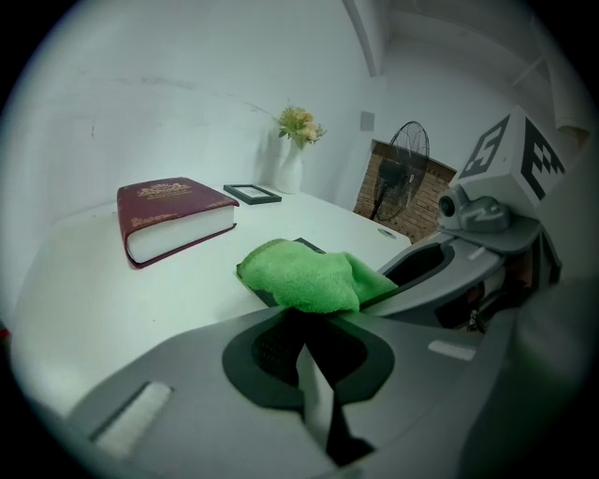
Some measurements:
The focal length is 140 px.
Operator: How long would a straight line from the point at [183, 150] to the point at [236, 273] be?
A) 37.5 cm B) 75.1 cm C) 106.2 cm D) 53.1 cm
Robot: A) 37.5 cm
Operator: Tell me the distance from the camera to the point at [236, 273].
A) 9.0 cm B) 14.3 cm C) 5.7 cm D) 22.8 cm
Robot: B) 14.3 cm
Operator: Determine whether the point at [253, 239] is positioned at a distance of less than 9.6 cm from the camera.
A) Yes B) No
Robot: B) No
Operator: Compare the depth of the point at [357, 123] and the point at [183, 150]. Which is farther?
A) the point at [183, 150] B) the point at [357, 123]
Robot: B) the point at [357, 123]
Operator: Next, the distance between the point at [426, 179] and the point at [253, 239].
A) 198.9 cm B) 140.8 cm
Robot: A) 198.9 cm
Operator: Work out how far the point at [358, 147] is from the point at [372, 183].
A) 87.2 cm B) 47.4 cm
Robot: B) 47.4 cm
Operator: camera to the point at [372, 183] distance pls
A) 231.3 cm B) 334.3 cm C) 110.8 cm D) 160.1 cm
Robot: D) 160.1 cm
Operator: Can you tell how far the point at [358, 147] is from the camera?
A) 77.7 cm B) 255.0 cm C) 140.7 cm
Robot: C) 140.7 cm
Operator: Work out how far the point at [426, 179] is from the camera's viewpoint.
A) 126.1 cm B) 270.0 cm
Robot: A) 126.1 cm
